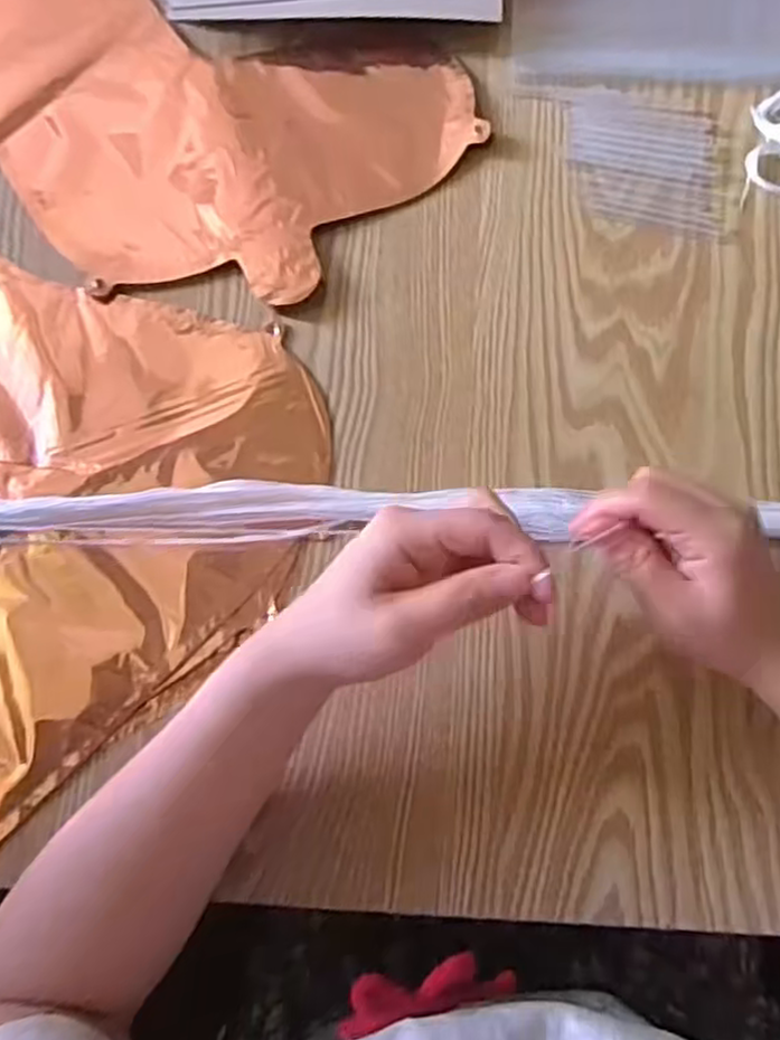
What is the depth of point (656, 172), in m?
0.442
